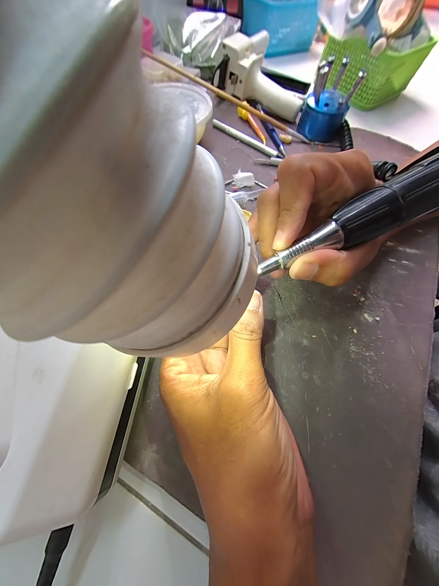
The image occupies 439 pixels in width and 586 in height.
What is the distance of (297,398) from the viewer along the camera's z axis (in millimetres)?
152

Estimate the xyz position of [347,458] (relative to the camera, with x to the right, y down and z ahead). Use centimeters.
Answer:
(9.1, 11.8, 13.6)

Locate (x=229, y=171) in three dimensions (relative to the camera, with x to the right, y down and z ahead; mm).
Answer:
(13, -161, 254)

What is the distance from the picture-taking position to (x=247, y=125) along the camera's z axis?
29.7 cm

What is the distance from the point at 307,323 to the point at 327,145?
27.9 cm

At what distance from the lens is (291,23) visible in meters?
0.37

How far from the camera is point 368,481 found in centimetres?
13.2

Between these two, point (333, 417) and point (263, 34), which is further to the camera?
point (263, 34)

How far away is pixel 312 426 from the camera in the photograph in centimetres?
14.4

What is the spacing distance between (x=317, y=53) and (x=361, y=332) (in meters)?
0.63

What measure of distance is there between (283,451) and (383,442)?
0.12 meters

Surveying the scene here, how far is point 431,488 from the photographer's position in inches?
5.73

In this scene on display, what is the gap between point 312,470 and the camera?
0.14m

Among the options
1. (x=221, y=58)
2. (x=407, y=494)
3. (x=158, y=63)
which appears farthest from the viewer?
(x=221, y=58)

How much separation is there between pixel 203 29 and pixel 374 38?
0.27 meters

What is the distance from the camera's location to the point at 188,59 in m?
0.33

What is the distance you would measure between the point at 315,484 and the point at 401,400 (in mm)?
94

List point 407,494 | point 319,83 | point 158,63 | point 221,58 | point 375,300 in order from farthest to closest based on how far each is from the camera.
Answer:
point 221,58 → point 158,63 → point 319,83 → point 375,300 → point 407,494

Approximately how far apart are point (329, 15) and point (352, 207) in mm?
416

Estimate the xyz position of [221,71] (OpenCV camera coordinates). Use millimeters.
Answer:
(3, -340, 294)

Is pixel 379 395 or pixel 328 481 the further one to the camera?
pixel 379 395

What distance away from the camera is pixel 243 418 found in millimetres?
83

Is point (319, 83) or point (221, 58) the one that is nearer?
point (319, 83)
